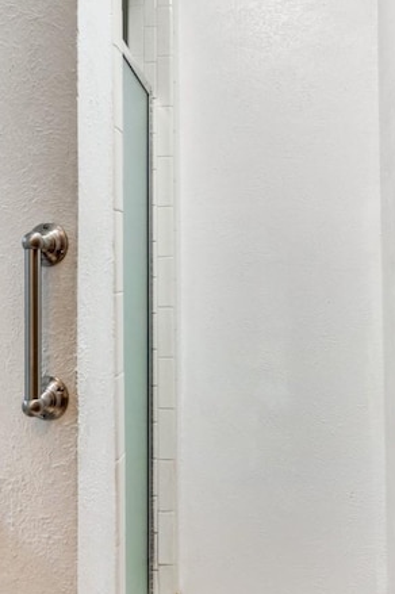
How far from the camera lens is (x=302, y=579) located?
2.19m

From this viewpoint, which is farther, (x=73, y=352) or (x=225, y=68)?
(x=225, y=68)

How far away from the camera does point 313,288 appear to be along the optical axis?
2149 mm

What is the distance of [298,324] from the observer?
216 cm

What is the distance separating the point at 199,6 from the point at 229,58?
0.21 metres

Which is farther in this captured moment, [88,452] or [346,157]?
[346,157]

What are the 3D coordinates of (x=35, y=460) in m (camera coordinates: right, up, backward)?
(-0.24, -0.24, -0.98)

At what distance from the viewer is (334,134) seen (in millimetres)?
2118

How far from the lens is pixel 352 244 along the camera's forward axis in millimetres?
2130

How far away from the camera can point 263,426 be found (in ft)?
7.15

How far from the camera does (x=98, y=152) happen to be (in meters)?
1.06

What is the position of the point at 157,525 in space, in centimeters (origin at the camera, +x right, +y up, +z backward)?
(-13, -73, -211)

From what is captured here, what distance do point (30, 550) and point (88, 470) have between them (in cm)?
14

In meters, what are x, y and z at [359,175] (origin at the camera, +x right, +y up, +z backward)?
(0.54, 0.41, -2.12)

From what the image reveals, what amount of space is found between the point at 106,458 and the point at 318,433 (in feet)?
3.91

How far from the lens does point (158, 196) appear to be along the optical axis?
2.06 m

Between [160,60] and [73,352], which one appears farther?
[160,60]

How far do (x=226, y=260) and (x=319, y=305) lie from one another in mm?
346

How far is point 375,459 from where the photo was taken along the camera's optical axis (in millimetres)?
2147

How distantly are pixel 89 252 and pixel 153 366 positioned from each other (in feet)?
3.66

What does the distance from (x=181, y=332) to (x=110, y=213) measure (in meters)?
1.11
